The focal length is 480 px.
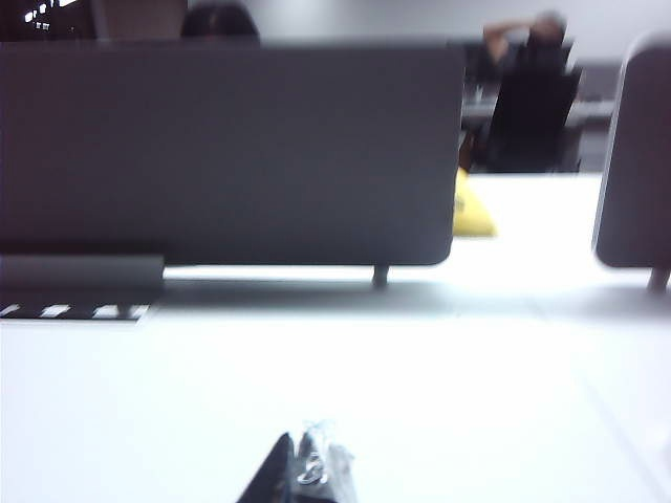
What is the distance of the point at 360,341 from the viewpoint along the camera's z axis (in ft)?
1.880

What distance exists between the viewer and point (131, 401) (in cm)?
47.4

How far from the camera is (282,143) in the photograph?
0.627 m

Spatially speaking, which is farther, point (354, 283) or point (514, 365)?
point (354, 283)

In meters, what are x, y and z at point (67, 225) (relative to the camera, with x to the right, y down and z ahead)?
(-0.393, -0.035, 0.688)

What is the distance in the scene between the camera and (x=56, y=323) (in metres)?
0.629

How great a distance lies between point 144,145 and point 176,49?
0.429ft

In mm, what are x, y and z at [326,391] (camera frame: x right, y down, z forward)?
(-15, 143, 483)

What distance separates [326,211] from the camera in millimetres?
654

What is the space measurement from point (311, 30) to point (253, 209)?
3695 millimetres

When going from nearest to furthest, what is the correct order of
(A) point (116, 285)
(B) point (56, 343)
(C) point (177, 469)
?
(C) point (177, 469) → (B) point (56, 343) → (A) point (116, 285)

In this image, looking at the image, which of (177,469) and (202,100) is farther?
(202,100)

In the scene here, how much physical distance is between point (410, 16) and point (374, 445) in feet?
13.101

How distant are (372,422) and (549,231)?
0.687 m

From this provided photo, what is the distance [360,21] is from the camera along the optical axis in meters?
3.863

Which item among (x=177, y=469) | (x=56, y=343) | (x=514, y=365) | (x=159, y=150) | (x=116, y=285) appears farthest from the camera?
(x=116, y=285)

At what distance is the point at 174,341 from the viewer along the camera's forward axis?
1.915 feet

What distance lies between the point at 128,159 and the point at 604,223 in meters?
0.653

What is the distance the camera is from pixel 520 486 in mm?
365

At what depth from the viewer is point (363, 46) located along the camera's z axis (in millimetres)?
590

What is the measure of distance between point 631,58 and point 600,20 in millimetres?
3663

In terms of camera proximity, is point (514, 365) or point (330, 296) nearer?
point (514, 365)

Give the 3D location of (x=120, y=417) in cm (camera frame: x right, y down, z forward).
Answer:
(-20.9, 15.8, 45.2)
